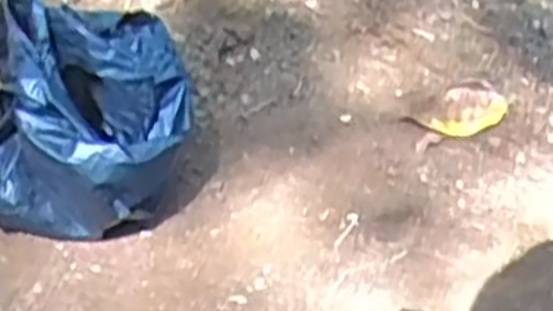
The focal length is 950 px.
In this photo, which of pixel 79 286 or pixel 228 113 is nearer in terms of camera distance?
pixel 79 286

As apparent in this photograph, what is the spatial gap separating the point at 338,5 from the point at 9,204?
1.278ft

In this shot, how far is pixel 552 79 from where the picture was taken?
886mm

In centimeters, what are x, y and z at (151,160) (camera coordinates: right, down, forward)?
(-8.8, 0.4, 68.2)

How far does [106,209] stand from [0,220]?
85 mm

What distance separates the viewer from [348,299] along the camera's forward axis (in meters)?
0.72

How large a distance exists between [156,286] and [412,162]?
24.0 cm

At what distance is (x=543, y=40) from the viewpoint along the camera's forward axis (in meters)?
0.91

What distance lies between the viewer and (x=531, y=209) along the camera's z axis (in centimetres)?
78.7

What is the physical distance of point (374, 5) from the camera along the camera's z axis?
37.26 inches

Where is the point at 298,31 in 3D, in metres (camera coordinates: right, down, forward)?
(0.021, -0.120, 0.917)

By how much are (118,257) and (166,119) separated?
0.12 meters

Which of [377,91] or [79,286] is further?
[377,91]

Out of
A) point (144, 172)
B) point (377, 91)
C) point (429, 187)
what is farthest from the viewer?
point (377, 91)

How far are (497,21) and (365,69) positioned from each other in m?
0.15

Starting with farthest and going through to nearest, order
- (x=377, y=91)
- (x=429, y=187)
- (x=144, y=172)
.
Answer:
(x=377, y=91) > (x=429, y=187) > (x=144, y=172)

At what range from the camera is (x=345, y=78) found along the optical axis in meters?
0.88

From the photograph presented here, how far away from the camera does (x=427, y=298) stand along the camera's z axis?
72.4 cm

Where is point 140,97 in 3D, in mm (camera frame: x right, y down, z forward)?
(-102, -43, 720)

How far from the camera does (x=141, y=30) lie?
0.73 m

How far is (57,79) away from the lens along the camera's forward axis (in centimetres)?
70.5

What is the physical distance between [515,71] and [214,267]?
0.35 m

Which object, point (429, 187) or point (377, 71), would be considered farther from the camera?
point (377, 71)
